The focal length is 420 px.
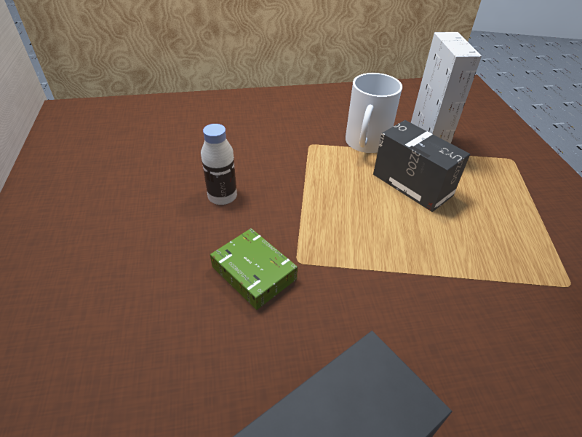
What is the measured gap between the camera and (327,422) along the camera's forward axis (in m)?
0.331

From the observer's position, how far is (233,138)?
0.769 m

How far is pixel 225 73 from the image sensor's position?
970 millimetres

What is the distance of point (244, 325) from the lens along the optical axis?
0.497 meters

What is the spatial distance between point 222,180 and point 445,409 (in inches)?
16.15

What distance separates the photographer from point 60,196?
0.647 m

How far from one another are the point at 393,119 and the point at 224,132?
1.013 feet

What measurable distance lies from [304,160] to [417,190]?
20.0 cm

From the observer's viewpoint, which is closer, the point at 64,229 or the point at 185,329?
the point at 185,329

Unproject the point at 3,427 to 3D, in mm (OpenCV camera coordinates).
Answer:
(-284, 206, 411)

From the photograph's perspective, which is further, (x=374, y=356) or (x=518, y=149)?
(x=518, y=149)

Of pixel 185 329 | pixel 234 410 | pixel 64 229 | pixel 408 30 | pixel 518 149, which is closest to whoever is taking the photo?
pixel 234 410

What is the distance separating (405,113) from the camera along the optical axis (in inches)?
33.14

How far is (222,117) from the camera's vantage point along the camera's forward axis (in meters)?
0.817

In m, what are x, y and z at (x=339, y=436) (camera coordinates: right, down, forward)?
(0.038, 0.169, 0.324)

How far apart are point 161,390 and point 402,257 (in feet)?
1.134

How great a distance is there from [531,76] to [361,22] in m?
1.834

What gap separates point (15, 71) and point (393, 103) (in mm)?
663

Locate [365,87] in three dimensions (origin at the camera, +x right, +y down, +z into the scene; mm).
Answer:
(132, -232, 736)

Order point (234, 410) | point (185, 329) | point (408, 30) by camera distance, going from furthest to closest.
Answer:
point (408, 30)
point (185, 329)
point (234, 410)

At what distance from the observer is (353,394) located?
1.139ft

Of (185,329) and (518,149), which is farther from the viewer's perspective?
(518,149)

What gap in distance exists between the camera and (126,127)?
0.784m
